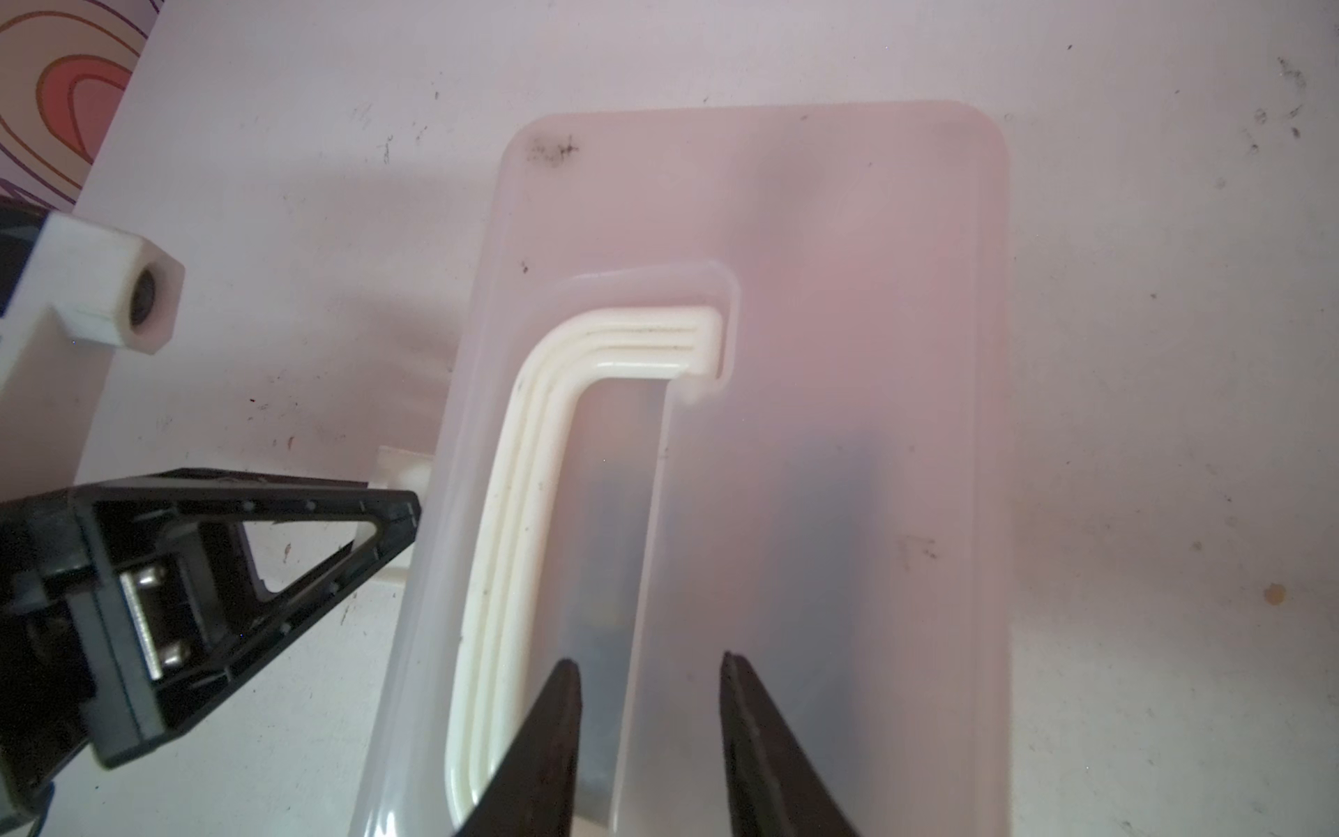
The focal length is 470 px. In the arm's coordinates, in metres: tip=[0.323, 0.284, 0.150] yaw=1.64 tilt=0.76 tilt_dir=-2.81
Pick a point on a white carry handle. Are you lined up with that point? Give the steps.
White carry handle: pixel (662, 344)
Going straight down, the gripper lands at: (643, 677)
Offset right in the picture ≈ 0.006 m
Offset up in the picture ≈ 0.070 m
Picture right, in the arm's axes = (cos(yaw), sin(yaw)) = (cos(1.64), sin(1.64)) = (-0.069, 0.998)
Picture up, in the arm's axes = (-sin(yaw), cos(yaw)) = (-0.998, -0.069)
Move = offset right × picture right + offset up × picture up = 0.006 × (-0.069, 0.998) + 0.070 × (-0.998, -0.069) = (-0.070, 0.001) m
Goal = tip + move = (0.323, 0.284) + (-0.070, 0.001) = (0.253, 0.285) m
Distance to move = √((-0.070)² + 0.001²) = 0.070 m
Lined up (within 0.02 m)? 0.070 ≥ 0.02, so no
